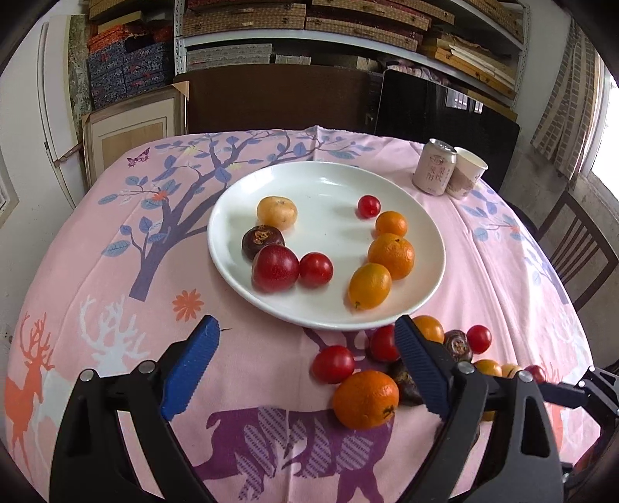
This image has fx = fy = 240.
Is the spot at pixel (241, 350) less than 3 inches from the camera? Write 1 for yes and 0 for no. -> 0
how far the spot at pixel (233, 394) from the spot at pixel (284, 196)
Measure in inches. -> 9.5 inches
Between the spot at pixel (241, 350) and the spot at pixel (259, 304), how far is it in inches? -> 1.8 inches
